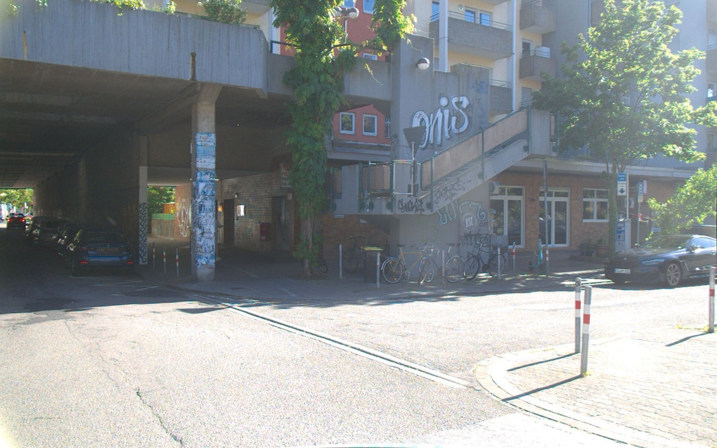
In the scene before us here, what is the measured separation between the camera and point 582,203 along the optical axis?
93.8 feet

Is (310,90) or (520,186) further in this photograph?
(520,186)

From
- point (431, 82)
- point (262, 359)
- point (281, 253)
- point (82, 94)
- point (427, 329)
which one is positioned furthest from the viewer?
point (281, 253)

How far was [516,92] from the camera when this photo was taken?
118 ft

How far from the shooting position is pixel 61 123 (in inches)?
872

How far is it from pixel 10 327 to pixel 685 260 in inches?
622

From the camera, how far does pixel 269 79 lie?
55.2 feet

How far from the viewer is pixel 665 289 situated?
1507 centimetres

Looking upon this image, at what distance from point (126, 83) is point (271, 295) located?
21.1 feet

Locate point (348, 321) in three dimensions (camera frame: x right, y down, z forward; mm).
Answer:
(-261, 1638, 10274)

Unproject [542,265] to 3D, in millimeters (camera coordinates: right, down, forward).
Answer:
(5668, 1358, 19210)

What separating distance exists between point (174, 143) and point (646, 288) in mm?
16954

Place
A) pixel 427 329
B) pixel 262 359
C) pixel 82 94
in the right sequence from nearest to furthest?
pixel 262 359 < pixel 427 329 < pixel 82 94

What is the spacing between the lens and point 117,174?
26180 mm

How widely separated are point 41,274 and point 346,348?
52.9 ft

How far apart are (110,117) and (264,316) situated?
12.9 m

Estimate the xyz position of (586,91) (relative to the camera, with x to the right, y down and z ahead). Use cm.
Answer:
(886, -490, 2409)

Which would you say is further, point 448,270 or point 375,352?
point 448,270

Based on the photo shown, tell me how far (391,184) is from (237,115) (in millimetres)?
7830

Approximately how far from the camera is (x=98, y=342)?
28.3ft

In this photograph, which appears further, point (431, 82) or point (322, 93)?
point (431, 82)

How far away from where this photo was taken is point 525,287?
16064mm

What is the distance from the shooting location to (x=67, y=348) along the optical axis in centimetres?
814
